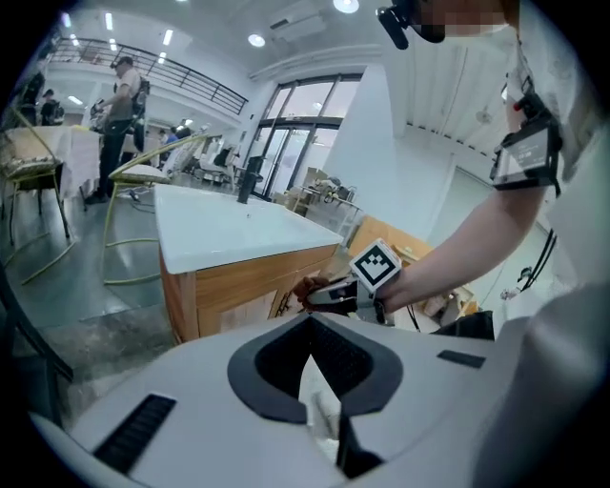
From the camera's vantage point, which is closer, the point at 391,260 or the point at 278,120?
the point at 391,260

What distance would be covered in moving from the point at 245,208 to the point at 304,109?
4.796 meters

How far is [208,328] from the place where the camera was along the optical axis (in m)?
0.221

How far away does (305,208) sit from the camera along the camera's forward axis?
291.8 cm

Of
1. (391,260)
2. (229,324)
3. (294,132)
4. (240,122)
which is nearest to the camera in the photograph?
(391,260)

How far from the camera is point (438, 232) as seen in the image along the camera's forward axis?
1956mm

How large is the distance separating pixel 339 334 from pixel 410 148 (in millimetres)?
3259

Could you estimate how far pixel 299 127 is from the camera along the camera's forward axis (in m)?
3.513

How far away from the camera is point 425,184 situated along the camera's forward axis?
6.557 feet

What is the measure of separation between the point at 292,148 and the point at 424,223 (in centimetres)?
379.3

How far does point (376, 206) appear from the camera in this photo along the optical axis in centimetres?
246.6

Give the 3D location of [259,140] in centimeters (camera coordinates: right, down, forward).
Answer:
(-165.5, -355.9, 426.5)

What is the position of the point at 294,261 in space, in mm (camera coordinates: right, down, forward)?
(-35, 50, 378)

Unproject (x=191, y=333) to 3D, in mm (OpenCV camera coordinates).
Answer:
(-215, 168, 198)

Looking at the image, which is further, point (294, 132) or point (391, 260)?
point (294, 132)

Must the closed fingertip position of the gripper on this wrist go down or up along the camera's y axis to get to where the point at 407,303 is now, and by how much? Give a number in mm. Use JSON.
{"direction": "down", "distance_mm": 56}

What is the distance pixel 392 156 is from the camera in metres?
2.228

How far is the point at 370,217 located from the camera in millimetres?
2464

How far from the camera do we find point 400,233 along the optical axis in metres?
2.217

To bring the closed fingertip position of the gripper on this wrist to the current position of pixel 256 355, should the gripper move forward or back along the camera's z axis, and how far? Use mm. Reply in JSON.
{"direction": "back", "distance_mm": 55}

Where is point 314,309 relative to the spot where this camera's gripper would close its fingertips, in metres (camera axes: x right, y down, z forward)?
(0.006, 0.086, 0.176)

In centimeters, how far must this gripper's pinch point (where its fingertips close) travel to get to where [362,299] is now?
15.5

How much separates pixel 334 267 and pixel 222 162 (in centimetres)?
505.3

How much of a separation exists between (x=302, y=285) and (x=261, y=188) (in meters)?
4.607

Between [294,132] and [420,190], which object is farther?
[294,132]

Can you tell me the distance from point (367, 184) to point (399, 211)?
0.777 metres

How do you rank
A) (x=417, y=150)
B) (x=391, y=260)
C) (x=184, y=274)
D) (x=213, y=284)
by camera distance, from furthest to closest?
(x=417, y=150) > (x=391, y=260) > (x=213, y=284) > (x=184, y=274)
